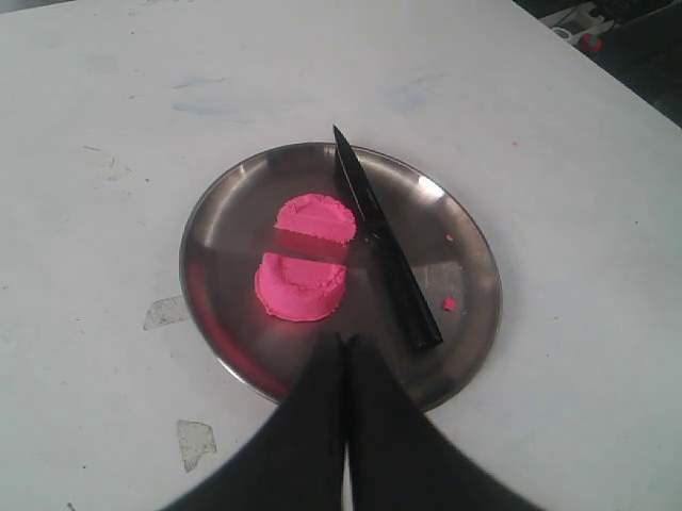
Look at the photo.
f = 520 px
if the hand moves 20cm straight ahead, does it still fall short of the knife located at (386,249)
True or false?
True
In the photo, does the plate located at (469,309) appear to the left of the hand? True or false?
False
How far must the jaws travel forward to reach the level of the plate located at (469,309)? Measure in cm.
28.0
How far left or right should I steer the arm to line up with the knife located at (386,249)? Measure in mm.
right 38
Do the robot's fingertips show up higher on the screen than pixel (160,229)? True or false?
False
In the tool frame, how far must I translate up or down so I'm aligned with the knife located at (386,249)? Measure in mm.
down 100
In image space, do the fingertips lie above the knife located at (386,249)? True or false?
False
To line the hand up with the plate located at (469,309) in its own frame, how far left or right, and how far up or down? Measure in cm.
right 10.4, down 13.8
